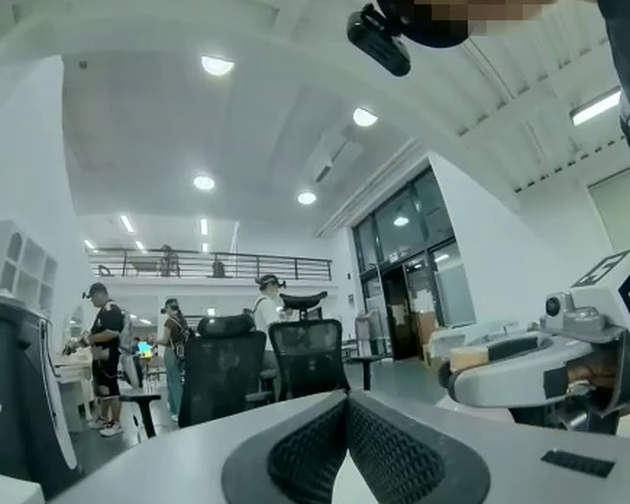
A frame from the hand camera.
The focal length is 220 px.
[request] Can you tell how far point (393,284) is from the camera?
[reply] Roughly 564 centimeters
[request] Point (354,181) or point (514,252), farther from camera?
[reply] Point (354,181)
[request] If I'm looking through this camera, how far away is point (520,175)?
[reply] Roughly 234 centimeters
[request] i need the depth for point (342,162)
[reply] Roughly 580 centimeters
[request] Compute the norm of the vector from point (388,149) to point (248,223).
[reply] Roughly 485 centimeters
